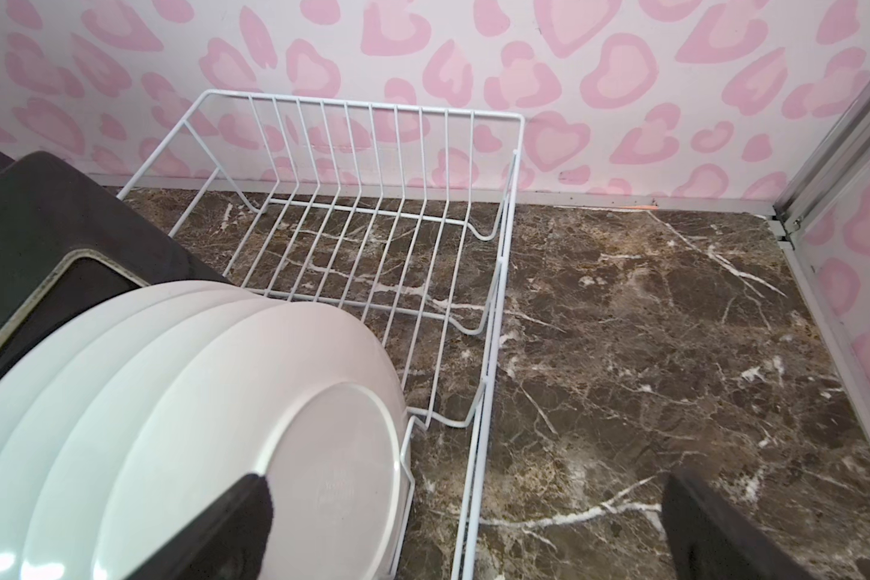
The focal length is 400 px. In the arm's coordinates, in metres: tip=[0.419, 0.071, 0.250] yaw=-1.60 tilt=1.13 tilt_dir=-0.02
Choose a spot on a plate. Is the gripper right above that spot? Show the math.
Plate: at (286, 401)
Spot straight below the gripper: (474, 552)
Error right in the picture ≈ -0.092 m
Error up in the picture ≈ 0.054 m
Picture right, in the arm's axes = (cos(yaw), sin(yaw)) = (cos(-1.60), sin(-1.60)) = (-0.029, -1.000)
Picture up, in the arm's axes = (-sin(yaw), cos(yaw)) = (1.000, -0.029)
Move = error right * picture right + error up * picture up = -0.092 * (-0.029, -1.000) + 0.054 * (1.000, -0.029) = (0.057, 0.090) m
New position = tip + move = (0.419, 0.071) + (0.057, 0.090) = (0.476, 0.161) m
Distance to move = sqrt(0.057^2 + 0.090^2) = 0.107 m
Lined up (within 0.02 m)? 0.107 >= 0.02, so no
